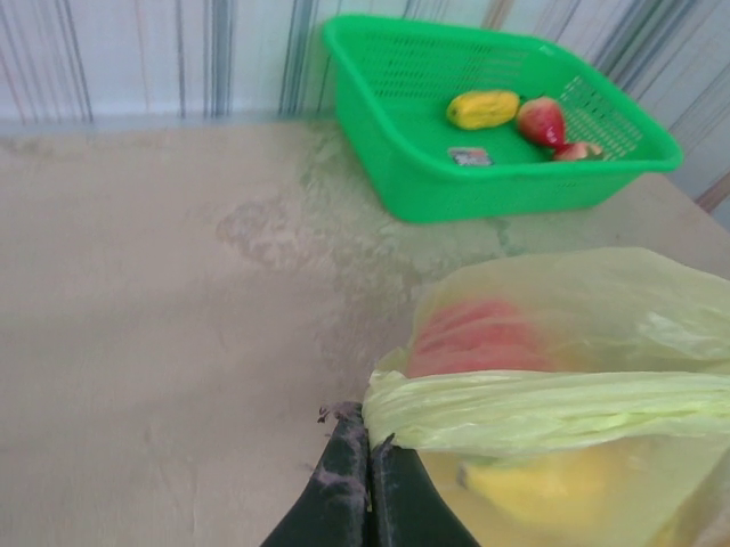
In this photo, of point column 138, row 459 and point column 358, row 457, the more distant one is point column 138, row 459.
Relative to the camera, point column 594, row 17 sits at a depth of six hundred forty-nine millimetres.
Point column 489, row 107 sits five hundred fifty-four millimetres from the camera.
